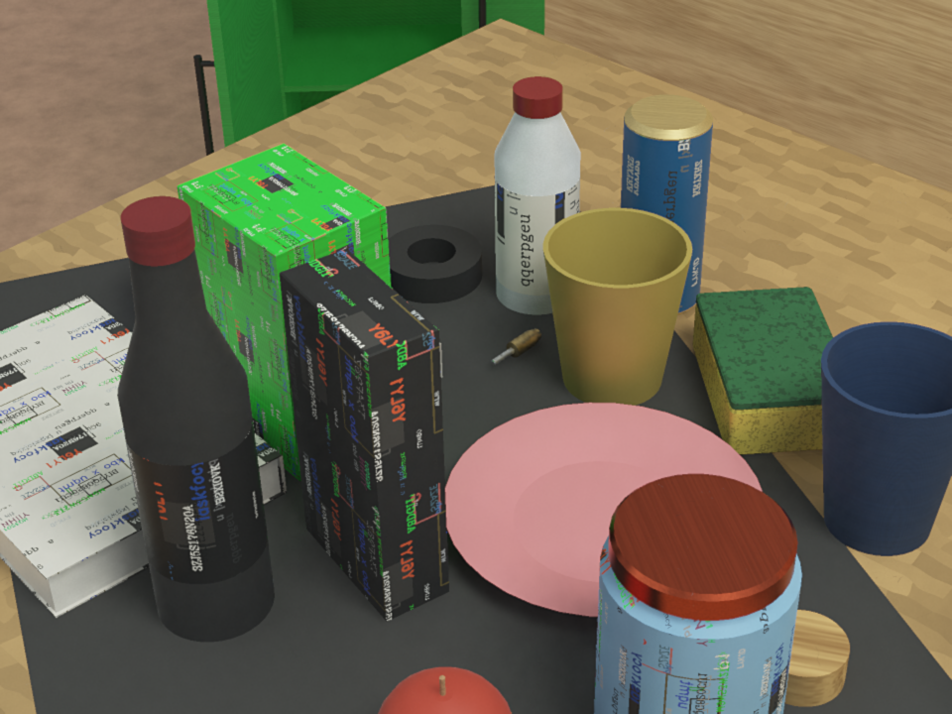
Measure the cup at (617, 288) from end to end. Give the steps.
Real size ≈ 11.5 cm
Edges: (617, 208), (617, 403)
Size in the image = 403 - 208 = 195 px
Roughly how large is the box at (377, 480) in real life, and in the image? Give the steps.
Real size ≈ 18.5 cm
Edges: (353, 254), (392, 618)
Size in the image = √((392 - 353)² + (618 - 254)²) = 366 px
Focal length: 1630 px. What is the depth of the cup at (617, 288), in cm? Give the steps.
Distance = focal length × real size / size in the image = 1630 × 11.5 / 195 = 96.1 cm
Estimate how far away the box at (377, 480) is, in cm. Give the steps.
Distance = focal length × real size / size in the image = 1630 × 18.5 / 366 = 82.4 cm
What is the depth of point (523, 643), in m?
0.810
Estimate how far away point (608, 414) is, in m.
0.932
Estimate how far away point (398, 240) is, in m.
1.079
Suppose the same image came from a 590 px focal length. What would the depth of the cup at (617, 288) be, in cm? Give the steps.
Distance = focal length × real size / size in the image = 590 × 11.5 / 195 = 34.8 cm
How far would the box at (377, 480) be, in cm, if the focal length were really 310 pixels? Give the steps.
Distance = focal length × real size / size in the image = 310 × 18.5 / 366 = 15.7 cm
